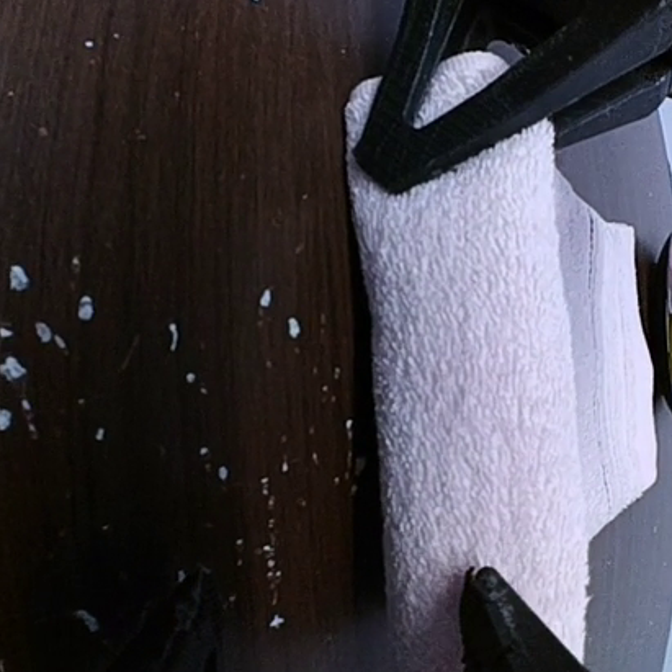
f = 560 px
1. Give me the fingertip distance to the towel near (488, 463). (Unit: mm) Just the number.
40
